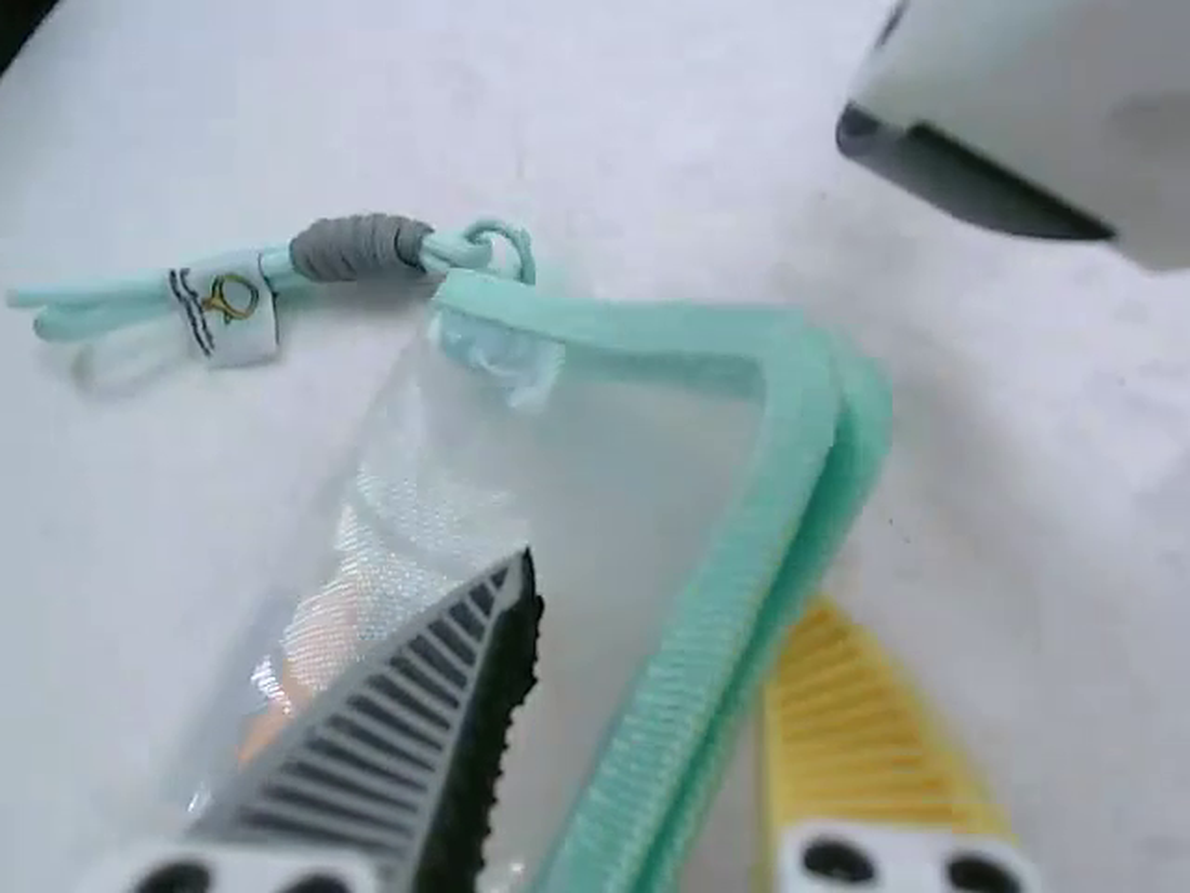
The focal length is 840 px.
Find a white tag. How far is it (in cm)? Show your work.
Pixel: (225, 296)
Edges: (212, 259), (240, 365)
Apparent span = √((240 - 212)² + (365 - 259)²) = 110 px
Actual span ≈ 3.0 cm
Depth = focal length × actual span / apparent span = 840 × 3.0 / 110 = 22.9 cm
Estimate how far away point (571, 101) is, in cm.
23.1
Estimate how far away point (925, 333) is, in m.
0.174
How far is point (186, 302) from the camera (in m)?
0.236
